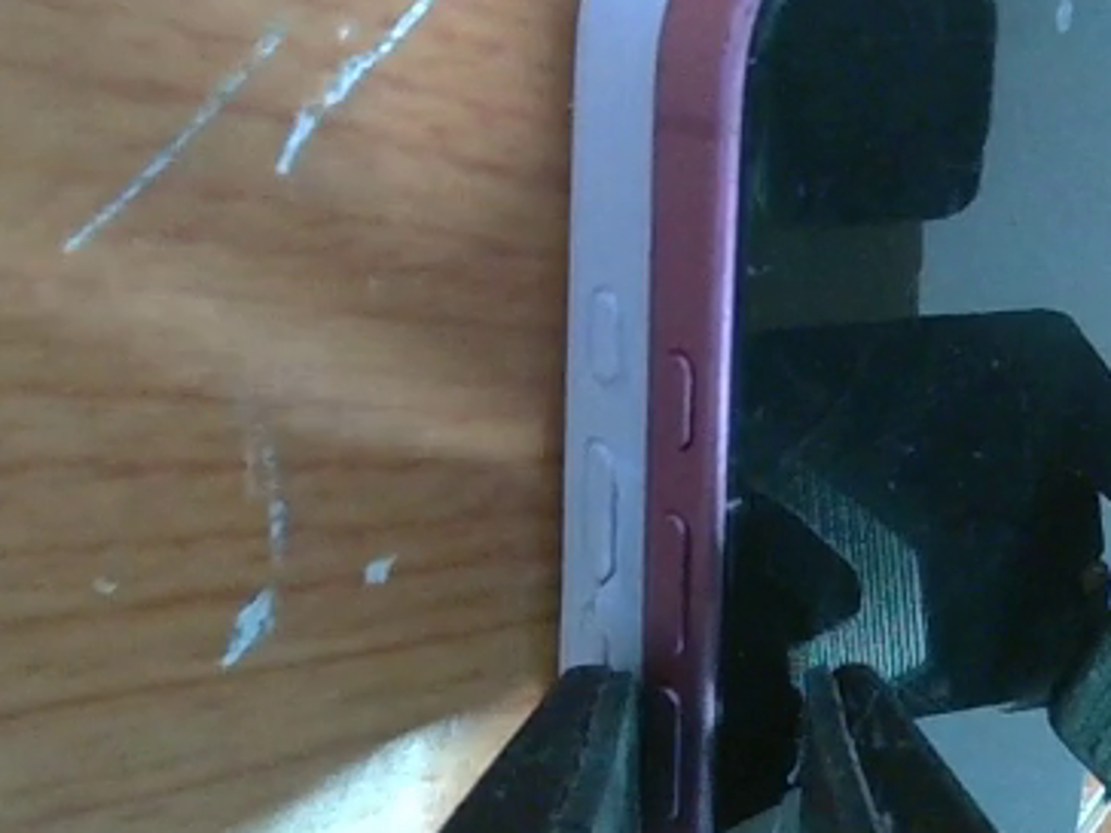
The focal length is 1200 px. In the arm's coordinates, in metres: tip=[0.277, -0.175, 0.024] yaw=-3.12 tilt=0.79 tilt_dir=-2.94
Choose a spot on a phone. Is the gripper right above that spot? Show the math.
Phone: pixel (914, 102)
Going straight down, the gripper lands at: (720, 739)
Error right in the image ≈ 0.018 m
Error up in the image ≈ 0.049 m
Image right, in the arm's axes = (cos(yaw), sin(yaw)) = (cos(-3.12), sin(-3.12)) = (-1.000, -0.022)
Image up, in the arm's axes = (-sin(yaw), cos(yaw)) = (0.022, -1.000)
Move = error right × image right + error up × image up = 0.018 × (-1.000, -0.022) + 0.049 × (0.022, -1.000) = (-0.017, -0.049) m
Target = tip + move = (0.277, -0.175) + (-0.017, -0.049) = (0.260, -0.224) m
Length of the move = √((-0.017)² + (-0.049)²) = 0.052 m
Lined up (within 0.02 m)? 0.052 ≥ 0.02, so no
